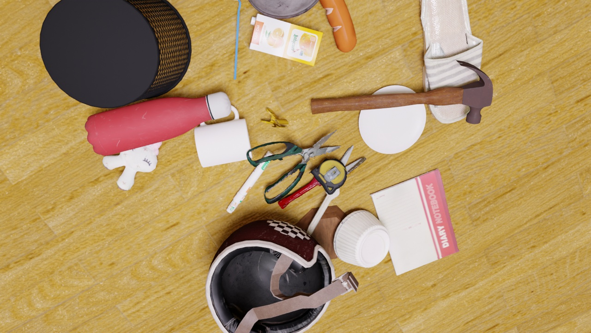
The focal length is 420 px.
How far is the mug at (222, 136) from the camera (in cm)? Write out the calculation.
Opposite edges: (231, 105), (241, 160)
True size across the line of sight ≈ 10.1 cm
Size in the image = sqrt((241 - 231)^2 + (160 - 105)^2) = 56 px
Depth = focal length * true size / size in the image = 420 * 10.1 / 56 = 75.8 cm
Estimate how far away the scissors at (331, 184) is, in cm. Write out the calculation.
Opposite edges: (352, 145), (310, 234)
True size across the line of sight ≈ 19.5 cm
Size in the image = sqrt((352 - 310)^2 + (234 - 145)^2) = 98 px
Depth = focal length * true size / size in the image = 420 * 19.5 / 98 = 83.6 cm
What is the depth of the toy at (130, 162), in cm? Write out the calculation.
Opposite edges: (102, 160), (161, 143)
True size across the line of sight ≈ 11.3 cm
Size in the image = sqrt((161 - 102)^2 + (160 - 143)^2) = 61 px
Depth = focal length * true size / size in the image = 420 * 11.3 / 61 = 77.8 cm
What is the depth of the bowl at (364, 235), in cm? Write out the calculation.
Opposite edges: (362, 209), (362, 267)
True size across the line of sight ≈ 11.5 cm
Size in the image = 267 - 209 = 58 px
Depth = focal length * true size / size in the image = 420 * 11.5 / 58 = 83.3 cm
